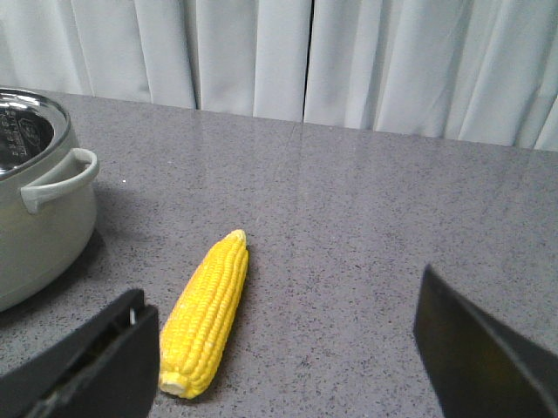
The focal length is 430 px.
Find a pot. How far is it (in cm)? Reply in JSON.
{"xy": [47, 173], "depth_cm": 35.3}
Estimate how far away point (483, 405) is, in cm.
8.2
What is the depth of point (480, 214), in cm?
55.0
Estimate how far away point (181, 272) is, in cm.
43.9
